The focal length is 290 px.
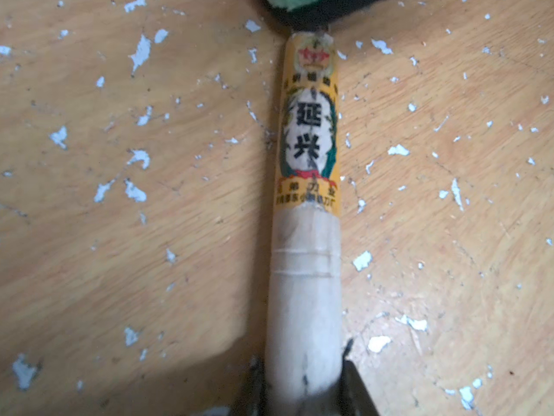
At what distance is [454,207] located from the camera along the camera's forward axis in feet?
0.406

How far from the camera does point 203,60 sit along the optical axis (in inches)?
4.67

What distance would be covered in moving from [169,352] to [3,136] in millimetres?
85

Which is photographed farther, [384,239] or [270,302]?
[384,239]

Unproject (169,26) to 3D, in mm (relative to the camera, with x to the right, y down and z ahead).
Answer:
(-42, -67, 119)

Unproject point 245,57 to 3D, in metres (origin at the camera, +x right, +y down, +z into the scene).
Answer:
(-0.012, -0.058, 0.122)

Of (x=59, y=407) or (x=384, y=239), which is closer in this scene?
(x=59, y=407)

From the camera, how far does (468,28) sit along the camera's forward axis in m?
0.146

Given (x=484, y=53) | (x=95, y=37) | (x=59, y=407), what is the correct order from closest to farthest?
1. (x=59, y=407)
2. (x=95, y=37)
3. (x=484, y=53)

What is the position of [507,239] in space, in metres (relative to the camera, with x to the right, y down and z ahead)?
(0.105, 0.014, 0.125)

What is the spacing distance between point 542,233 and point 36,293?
202 millimetres

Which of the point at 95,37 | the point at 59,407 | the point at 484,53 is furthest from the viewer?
the point at 484,53

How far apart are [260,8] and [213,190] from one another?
0.079 m

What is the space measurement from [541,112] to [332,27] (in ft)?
0.387

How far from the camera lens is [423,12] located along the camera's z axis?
143 mm

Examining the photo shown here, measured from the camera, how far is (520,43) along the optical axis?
0.151 meters

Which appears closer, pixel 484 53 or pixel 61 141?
pixel 61 141

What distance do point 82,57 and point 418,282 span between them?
150 millimetres

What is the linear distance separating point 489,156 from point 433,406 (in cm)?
10.6

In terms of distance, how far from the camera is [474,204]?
126mm

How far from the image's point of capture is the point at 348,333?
0.345 feet

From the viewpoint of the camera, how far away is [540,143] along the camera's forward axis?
0.139 meters

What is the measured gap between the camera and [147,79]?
0.372 ft
